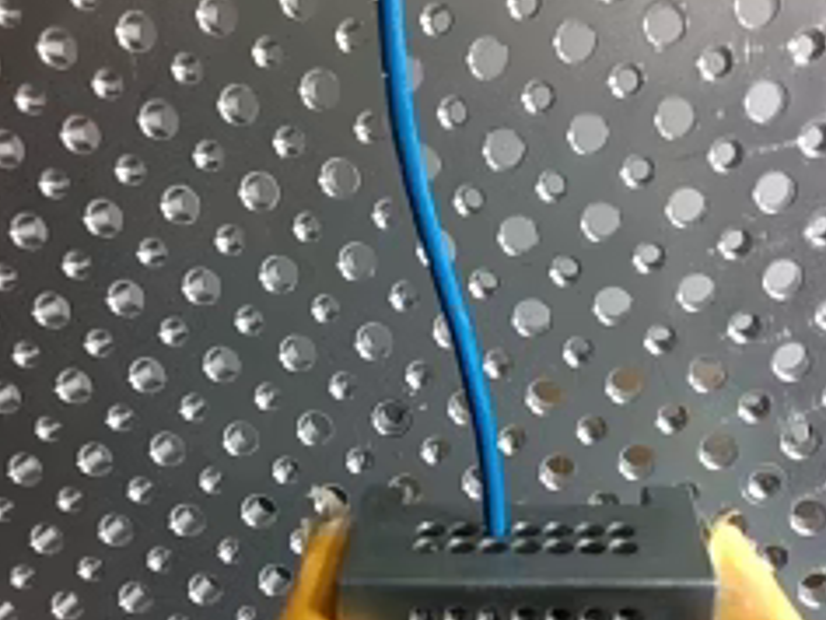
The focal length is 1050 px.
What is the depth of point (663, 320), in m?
0.25
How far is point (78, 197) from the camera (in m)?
0.26
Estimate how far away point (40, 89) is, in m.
0.25
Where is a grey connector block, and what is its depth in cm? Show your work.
Pixel: (579, 593)
Endpoints: (340, 583), (711, 578)
Apparent size = sqrt((711 - 340)^2 + (583 - 578)^2) = 371 px
Real size ≈ 4.0 cm
Depth = focal length * real size / apparent size = 1050 * 4.0 / 371 = 11.3 cm
